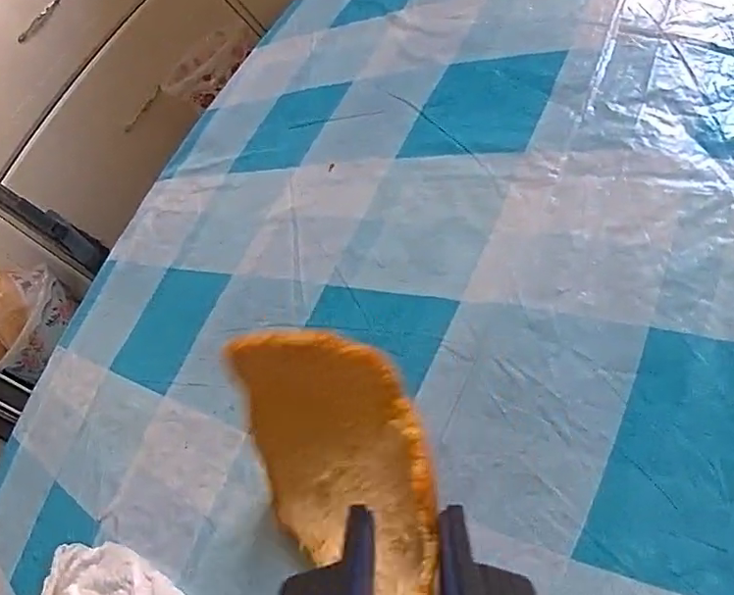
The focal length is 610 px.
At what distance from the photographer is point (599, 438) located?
11.9 cm

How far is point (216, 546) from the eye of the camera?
6.43 inches

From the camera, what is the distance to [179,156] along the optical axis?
34.6 centimetres

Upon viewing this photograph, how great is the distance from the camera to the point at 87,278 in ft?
3.28

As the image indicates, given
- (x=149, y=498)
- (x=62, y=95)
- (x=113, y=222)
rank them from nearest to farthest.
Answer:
(x=149, y=498) < (x=62, y=95) < (x=113, y=222)

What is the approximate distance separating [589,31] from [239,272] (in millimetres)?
164

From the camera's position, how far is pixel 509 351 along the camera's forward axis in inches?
5.71

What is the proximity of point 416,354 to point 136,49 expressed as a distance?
4.336 ft

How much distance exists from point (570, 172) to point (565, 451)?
85 millimetres

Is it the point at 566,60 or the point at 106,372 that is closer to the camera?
the point at 566,60

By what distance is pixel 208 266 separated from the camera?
0.25 metres

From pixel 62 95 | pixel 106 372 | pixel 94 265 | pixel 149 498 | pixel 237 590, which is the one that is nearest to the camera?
pixel 237 590

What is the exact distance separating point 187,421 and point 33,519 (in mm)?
111

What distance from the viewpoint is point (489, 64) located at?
22.1 centimetres

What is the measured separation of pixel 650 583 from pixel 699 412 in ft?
0.12

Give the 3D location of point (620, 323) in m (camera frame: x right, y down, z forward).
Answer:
(0.059, 0.005, 0.132)

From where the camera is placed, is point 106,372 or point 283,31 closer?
point 106,372

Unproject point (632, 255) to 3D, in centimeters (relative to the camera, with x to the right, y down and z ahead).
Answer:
(6.5, -1.2, 14.0)

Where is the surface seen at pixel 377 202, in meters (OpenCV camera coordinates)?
(0.003, -0.033, 0.209)

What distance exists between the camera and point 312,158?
0.25 meters

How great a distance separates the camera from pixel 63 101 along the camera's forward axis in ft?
3.64

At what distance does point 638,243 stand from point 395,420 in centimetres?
7.5

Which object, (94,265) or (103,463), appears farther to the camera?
(94,265)
